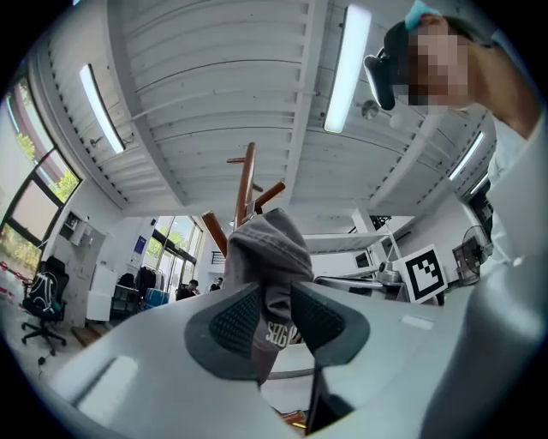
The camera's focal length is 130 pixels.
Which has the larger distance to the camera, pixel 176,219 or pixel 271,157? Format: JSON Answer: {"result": "pixel 176,219"}
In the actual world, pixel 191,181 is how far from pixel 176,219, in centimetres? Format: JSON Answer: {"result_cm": 376}
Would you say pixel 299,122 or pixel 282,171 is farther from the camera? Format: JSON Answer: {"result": "pixel 282,171"}
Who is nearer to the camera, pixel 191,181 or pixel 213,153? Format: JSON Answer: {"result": "pixel 213,153"}
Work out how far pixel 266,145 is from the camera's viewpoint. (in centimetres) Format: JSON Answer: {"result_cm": 155}
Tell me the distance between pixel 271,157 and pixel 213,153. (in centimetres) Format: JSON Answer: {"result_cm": 81}
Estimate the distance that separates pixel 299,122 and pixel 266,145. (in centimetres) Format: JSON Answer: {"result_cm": 53}
